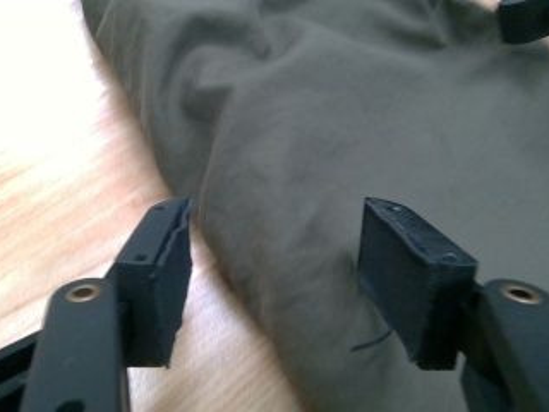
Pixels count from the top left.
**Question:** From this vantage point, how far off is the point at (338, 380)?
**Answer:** approximately 0.088 meters

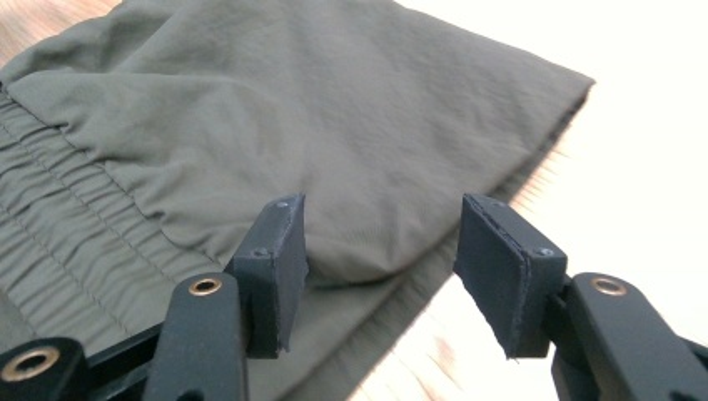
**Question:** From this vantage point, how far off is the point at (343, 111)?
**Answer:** approximately 0.184 meters

